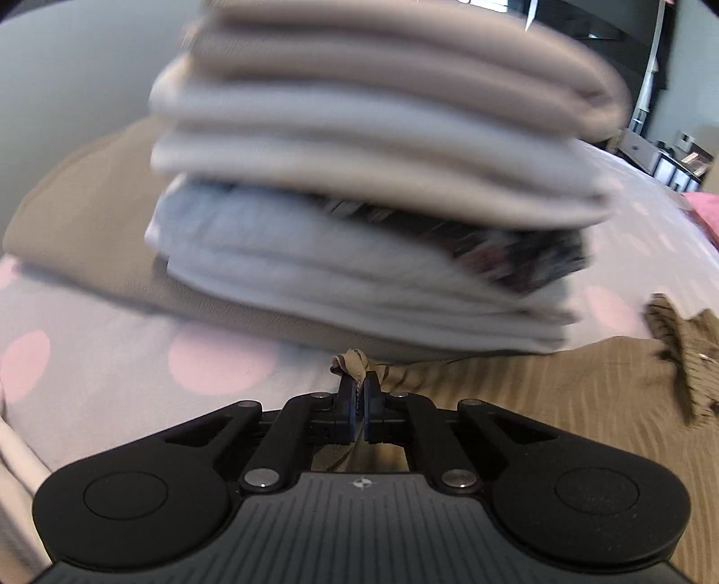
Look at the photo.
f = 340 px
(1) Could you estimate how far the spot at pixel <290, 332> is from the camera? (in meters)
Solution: 0.201 m
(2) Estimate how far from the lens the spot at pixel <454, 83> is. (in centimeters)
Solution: 9.3 cm
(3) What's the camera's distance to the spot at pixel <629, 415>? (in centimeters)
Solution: 18.0 cm
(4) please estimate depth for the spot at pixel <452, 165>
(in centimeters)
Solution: 11.7 cm
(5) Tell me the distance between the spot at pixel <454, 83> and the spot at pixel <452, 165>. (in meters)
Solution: 0.032 m
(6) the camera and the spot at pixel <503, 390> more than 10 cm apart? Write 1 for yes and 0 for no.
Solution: 1
